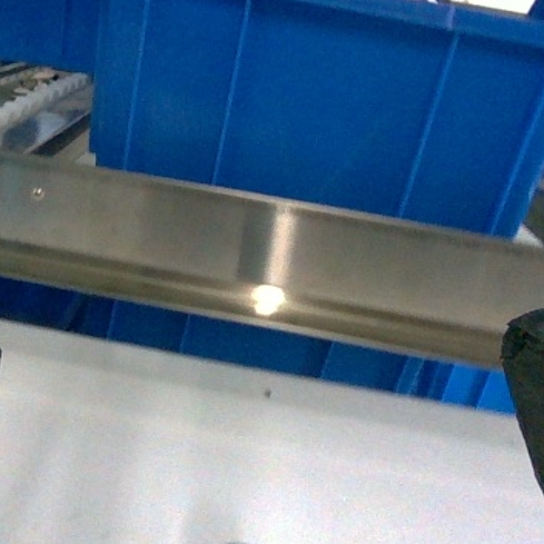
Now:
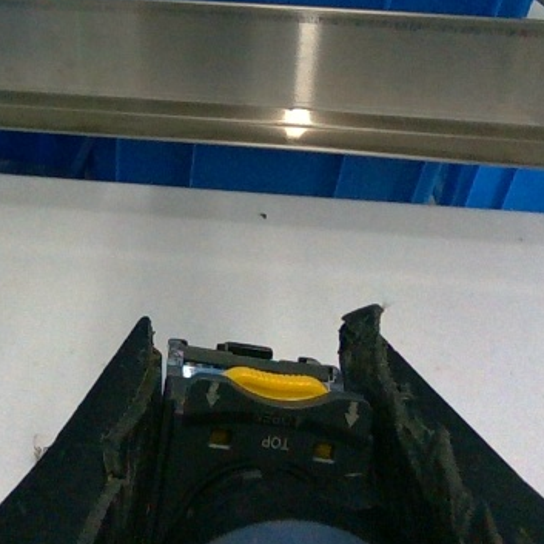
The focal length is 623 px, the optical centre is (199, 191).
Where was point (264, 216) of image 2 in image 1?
[268, 394]
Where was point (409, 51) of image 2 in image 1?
[417, 257]
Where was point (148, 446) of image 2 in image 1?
on the gripper
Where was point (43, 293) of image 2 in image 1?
[49, 449]
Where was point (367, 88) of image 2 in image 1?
[378, 284]
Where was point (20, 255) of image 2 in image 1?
[28, 406]
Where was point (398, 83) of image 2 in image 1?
[406, 284]
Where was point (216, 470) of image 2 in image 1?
moved
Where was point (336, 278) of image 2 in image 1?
[336, 464]
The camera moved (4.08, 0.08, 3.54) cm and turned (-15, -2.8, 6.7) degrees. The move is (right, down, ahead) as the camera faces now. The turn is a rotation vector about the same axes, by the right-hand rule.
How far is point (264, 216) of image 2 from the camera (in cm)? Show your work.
Same point in image 1: (268, 394)
Lens distortion: small
Corrected for the turn = (268, 394) rotated by (15, 2.8, -6.7) degrees = (308, 215)
Disparity in x = 308 - 264 = 44 px
Pixels from centre = 308 - 199 = 109 px
Depth = (focal length * move right - pixels from centre * move ahead) / disparity = (623 * 4.08 - 109 * 3.54) / 44 = (2541.84 - 385.86) / 44 = 2155.98 / 44 = 49.0 cm
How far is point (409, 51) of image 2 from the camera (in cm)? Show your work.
Same point in image 1: (417, 257)
Lens distortion: small
Corrected for the turn = (417, 257) rotated by (15, 2.8, -6.7) degrees = (452, 64)
Disparity in x = 452 - 409 = 43 px
Pixels from centre = 452 - 199 = 253 px
Depth = (focal length * move right - pixels from centre * move ahead) / disparity = (623 * 4.08 - 253 * 3.54) / 43 = (2541.84 - 895.62) / 43 = 1646.22 / 43 = 38.3 cm
